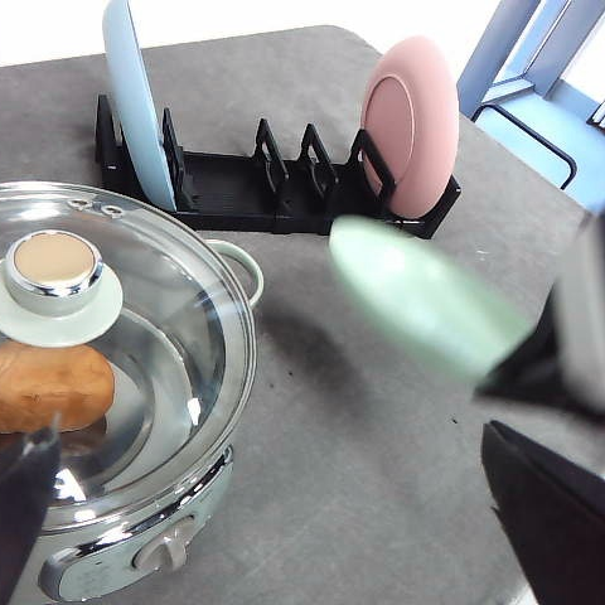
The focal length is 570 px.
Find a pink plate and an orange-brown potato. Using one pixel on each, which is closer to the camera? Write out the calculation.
Pink plate: at (410, 110), depth ≈ 60.9 cm
Orange-brown potato: at (15, 387), depth ≈ 35.0 cm
Depths: 35.0 < 60.9
Answer: orange-brown potato
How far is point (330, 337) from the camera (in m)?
0.582
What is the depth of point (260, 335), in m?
0.557
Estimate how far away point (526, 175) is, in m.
0.929
